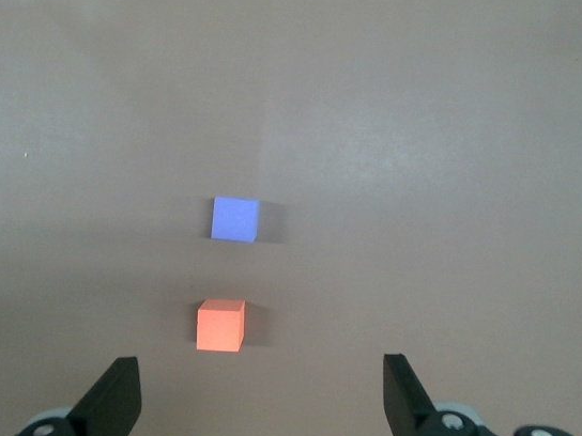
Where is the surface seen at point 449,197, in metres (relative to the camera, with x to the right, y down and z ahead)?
(0.248, -0.033, 0.645)

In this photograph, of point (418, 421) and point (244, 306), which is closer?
point (418, 421)

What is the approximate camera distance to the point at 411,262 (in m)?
0.654

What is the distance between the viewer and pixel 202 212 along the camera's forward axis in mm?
653

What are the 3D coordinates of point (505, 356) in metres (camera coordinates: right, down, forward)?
(0.343, 0.222, 0.662)

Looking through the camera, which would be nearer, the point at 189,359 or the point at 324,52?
the point at 324,52

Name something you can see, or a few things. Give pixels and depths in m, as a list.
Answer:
- orange block (220,325): 0.606 m
- purple block (235,219): 0.592 m

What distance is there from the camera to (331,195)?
0.648 metres

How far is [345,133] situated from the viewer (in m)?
0.640

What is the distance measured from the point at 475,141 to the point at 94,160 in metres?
0.596

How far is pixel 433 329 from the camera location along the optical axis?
0.662 m

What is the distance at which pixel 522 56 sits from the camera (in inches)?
24.63

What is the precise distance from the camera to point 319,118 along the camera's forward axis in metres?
0.639

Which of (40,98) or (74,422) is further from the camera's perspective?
(40,98)

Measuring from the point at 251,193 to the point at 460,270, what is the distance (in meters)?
0.350

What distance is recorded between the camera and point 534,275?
2.136 ft

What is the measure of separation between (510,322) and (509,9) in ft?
1.594

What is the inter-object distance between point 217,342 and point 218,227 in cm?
17.1
